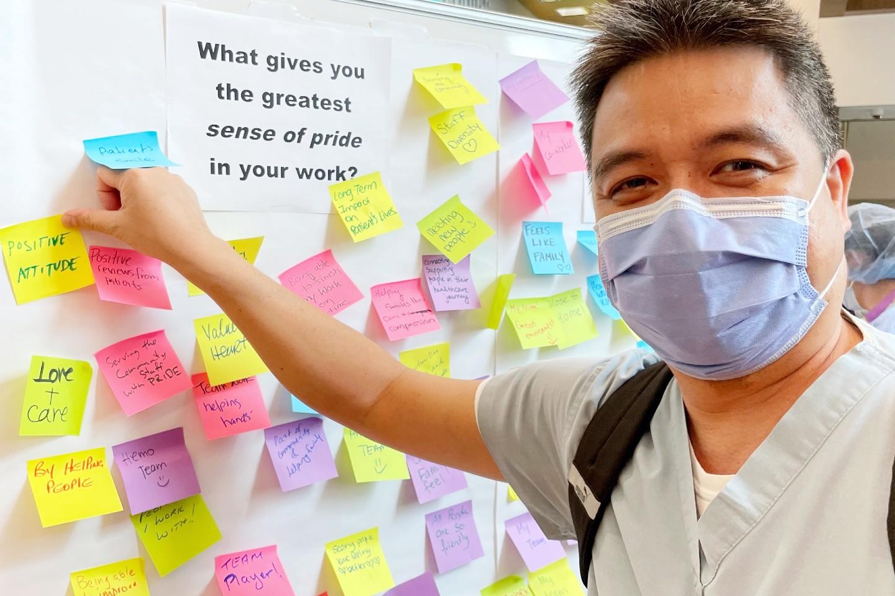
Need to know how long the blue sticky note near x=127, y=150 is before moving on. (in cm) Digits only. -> 8.6
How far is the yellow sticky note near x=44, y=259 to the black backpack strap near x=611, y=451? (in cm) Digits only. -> 52.3
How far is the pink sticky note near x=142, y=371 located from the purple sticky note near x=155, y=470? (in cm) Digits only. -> 9.5
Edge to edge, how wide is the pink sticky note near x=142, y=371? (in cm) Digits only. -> 7.4
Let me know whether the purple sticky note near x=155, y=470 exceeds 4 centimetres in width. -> yes
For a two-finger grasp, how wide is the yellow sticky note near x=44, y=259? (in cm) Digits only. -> 7.9
